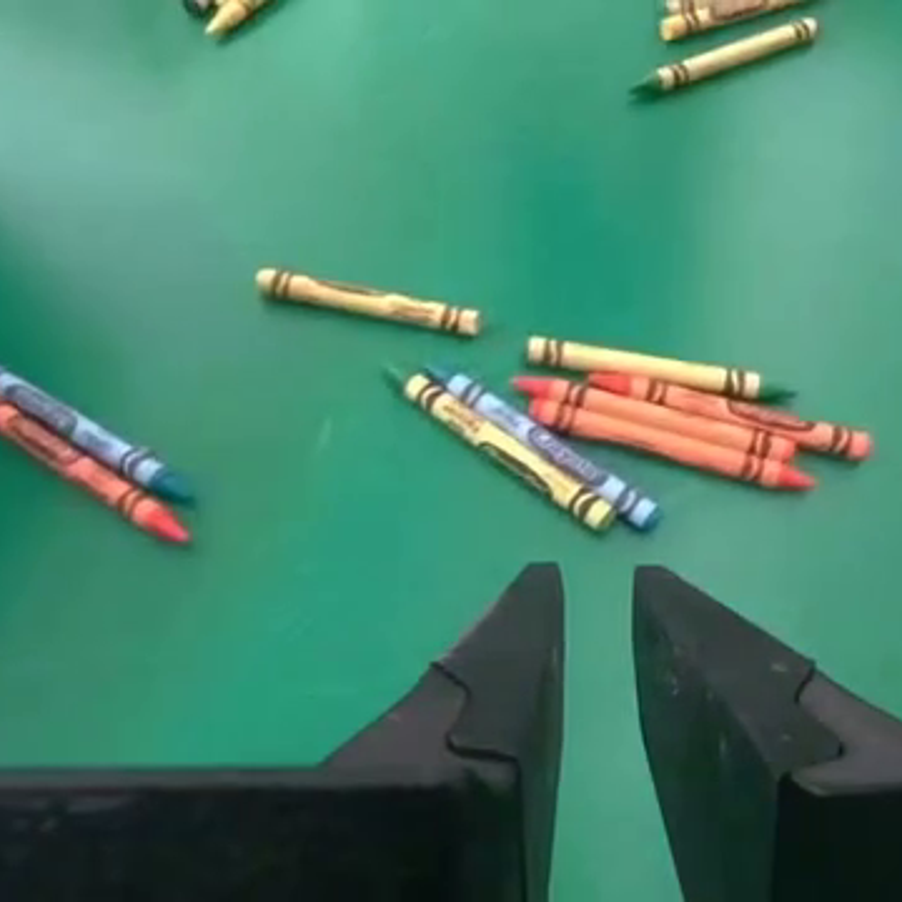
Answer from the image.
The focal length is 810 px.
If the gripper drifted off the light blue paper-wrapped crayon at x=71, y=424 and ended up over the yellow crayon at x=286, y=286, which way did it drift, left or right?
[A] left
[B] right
B
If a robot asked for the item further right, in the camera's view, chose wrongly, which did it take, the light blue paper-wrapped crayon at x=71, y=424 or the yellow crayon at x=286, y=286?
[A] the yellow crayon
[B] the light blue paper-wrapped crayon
B
